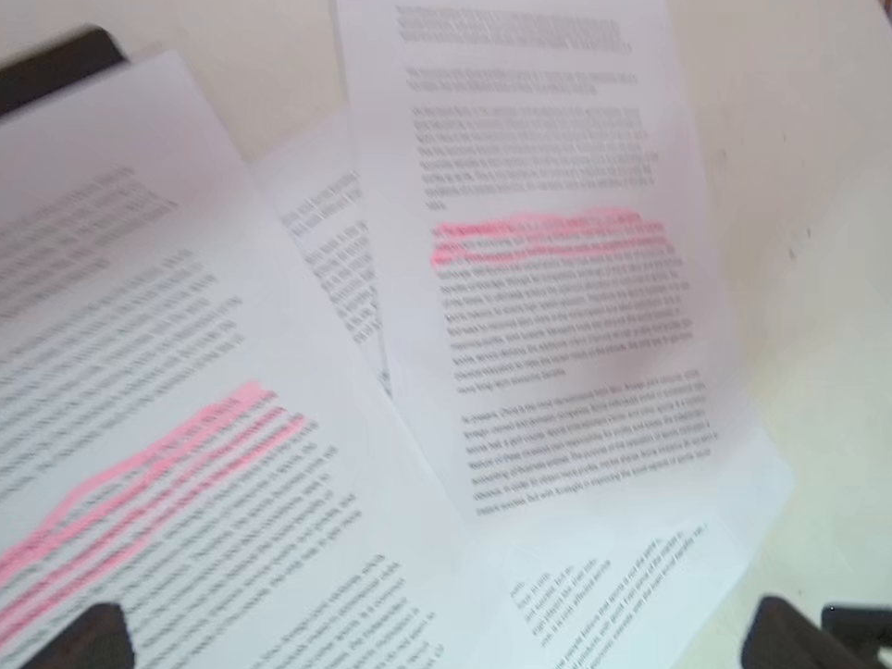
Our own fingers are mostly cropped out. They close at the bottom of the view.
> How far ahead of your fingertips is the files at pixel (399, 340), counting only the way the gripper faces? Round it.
18 cm
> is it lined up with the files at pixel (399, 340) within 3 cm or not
nope
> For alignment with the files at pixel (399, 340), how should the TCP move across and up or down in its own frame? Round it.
left by 1 cm and down by 6 cm
